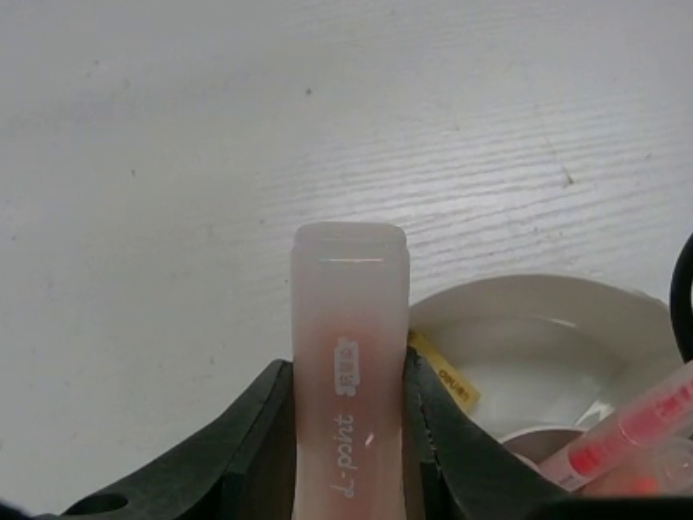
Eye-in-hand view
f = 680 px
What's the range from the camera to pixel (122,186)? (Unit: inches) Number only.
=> 12.3
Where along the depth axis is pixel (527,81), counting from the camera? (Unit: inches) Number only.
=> 12.1
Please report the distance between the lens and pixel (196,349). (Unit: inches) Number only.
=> 11.5
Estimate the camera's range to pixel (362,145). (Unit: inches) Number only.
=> 12.1
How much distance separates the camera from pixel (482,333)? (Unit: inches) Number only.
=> 10.1
